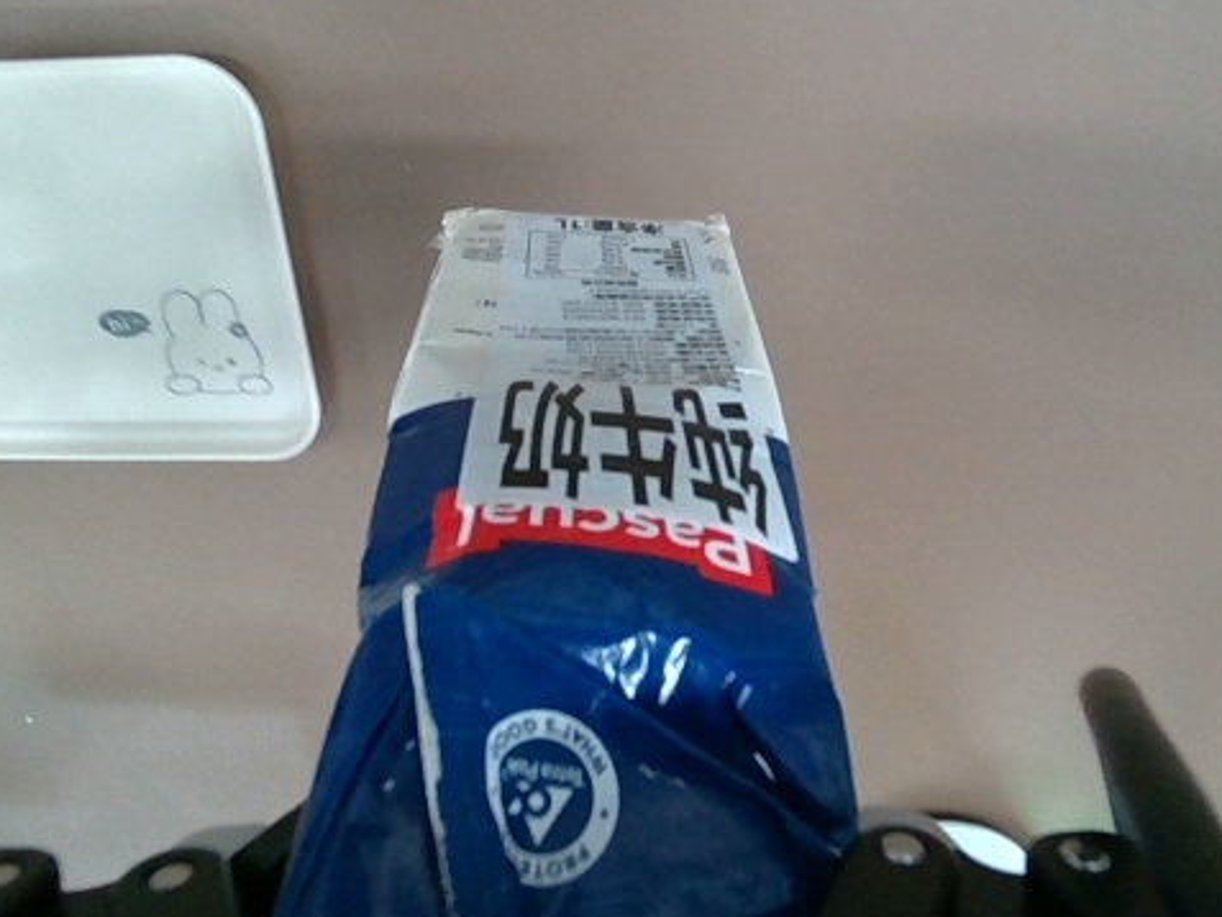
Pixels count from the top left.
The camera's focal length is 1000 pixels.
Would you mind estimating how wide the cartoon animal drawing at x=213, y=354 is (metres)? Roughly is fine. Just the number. 0.05
